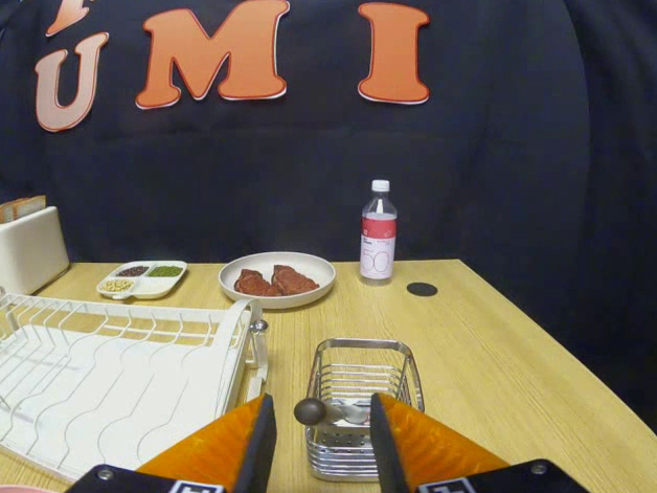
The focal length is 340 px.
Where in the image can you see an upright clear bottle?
(379, 232)

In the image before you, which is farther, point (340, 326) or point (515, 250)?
point (515, 250)

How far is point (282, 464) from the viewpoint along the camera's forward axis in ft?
0.658

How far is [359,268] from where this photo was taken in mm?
633

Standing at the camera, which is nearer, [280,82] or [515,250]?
[280,82]

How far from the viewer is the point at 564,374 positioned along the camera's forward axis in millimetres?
290

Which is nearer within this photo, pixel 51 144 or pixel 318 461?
pixel 318 461

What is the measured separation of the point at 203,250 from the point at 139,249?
162mm

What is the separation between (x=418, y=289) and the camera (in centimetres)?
53.8

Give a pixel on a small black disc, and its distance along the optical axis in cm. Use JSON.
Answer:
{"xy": [423, 289], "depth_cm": 53.8}

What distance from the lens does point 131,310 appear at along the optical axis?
31.3 cm

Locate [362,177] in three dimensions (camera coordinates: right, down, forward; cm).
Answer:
(7.0, -16.2, 68.6)

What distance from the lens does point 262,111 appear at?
0.634m

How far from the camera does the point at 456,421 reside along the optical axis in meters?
0.243

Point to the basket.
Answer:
(363, 400)

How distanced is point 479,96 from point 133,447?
0.869m

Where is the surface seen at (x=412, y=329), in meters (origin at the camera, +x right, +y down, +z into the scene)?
(0.106, 0.118, 0.410)

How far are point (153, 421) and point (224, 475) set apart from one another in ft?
0.690

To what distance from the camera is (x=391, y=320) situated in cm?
43.4

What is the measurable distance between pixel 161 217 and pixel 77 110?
395 mm

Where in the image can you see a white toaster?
(19, 252)

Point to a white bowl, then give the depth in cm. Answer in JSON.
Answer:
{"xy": [276, 279], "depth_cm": 53.2}
